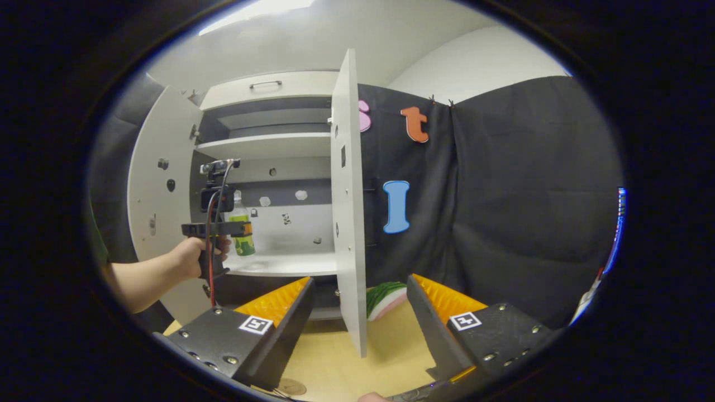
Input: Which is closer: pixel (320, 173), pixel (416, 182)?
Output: pixel (320, 173)
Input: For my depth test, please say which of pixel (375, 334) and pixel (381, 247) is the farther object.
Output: pixel (381, 247)
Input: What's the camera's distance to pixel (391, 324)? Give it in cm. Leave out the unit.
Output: 67.8
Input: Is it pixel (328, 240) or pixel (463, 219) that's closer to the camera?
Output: pixel (328, 240)
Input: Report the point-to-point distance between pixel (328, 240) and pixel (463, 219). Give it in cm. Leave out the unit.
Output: 88.4
